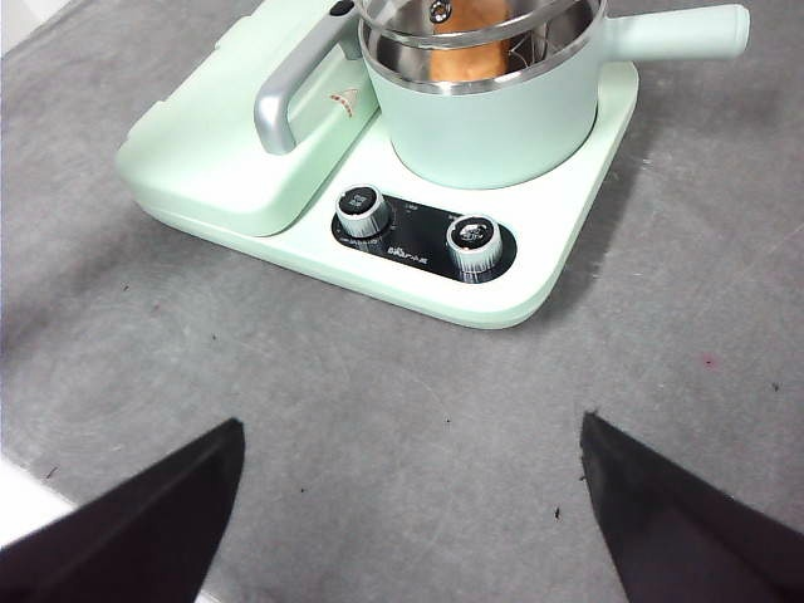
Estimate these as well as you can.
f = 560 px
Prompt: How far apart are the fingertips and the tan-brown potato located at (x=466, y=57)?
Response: Right now, the tan-brown potato located at (x=466, y=57) is 0.288 m from the gripper tips.

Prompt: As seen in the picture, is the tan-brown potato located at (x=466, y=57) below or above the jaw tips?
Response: In the picture, the tan-brown potato located at (x=466, y=57) is above the jaw tips.

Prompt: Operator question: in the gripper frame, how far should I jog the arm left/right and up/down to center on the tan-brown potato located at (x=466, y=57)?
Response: The in-plane displacement from the gripper axis to the tan-brown potato located at (x=466, y=57) amounts to 0.033 m to the right and 0.085 m up.

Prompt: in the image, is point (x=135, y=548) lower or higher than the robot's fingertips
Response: In the image, point (x=135, y=548) appears lower than the robot's fingertips.

